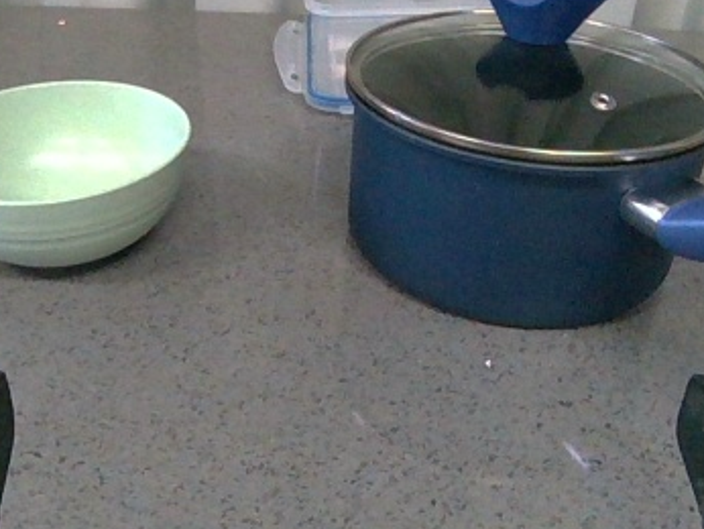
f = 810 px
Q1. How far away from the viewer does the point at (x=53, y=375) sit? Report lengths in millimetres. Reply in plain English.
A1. The point at (x=53, y=375) has a depth from the camera of 319 mm.

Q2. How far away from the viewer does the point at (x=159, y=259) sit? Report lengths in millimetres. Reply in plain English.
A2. The point at (x=159, y=259) has a depth from the camera of 391 mm.

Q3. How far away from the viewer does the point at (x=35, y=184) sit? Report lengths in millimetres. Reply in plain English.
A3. The point at (x=35, y=184) has a depth from the camera of 418 mm.

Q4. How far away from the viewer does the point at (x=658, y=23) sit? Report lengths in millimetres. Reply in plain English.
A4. The point at (x=658, y=23) has a depth from the camera of 755 mm.

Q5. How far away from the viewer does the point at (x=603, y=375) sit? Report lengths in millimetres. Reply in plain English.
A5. The point at (x=603, y=375) has a depth from the camera of 342 mm.

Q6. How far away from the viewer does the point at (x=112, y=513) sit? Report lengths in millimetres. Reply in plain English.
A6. The point at (x=112, y=513) has a depth from the camera of 267 mm.

